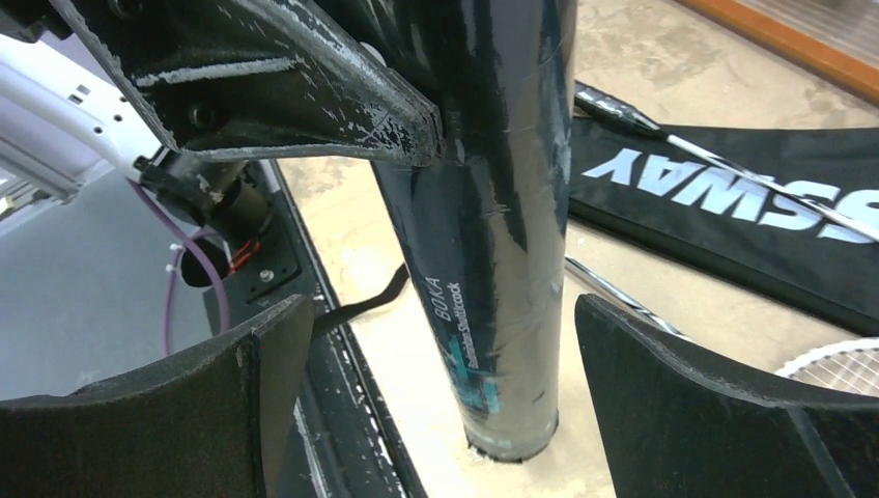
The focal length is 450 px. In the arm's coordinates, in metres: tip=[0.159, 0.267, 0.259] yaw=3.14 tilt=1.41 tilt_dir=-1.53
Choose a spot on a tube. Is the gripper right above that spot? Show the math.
Tube: at (498, 259)
Going straight down, the gripper lands at: (468, 335)
Error right in the image: about 0.020 m
Error up in the image: about 0.011 m
Image right, in the arm's axes = (cos(yaw), sin(yaw)) = (cos(3.14), sin(3.14)) = (-1.000, 0.002)
Image up, in the arm's axes = (-sin(yaw), cos(yaw)) = (-0.002, -1.000)
Move = error right * image right + error up * image up = 0.020 * (-1.000, 0.002) + 0.011 * (-0.002, -1.000) = (-0.020, -0.011) m
Goal = tip + move = (0.159, 0.267) + (-0.020, -0.011) = (0.139, 0.256) m
Distance to move = sqrt((-0.020)^2 + (-0.011)^2) = 0.023 m
Lined up (within 0.02 m)? 0.023 >= 0.02, so no
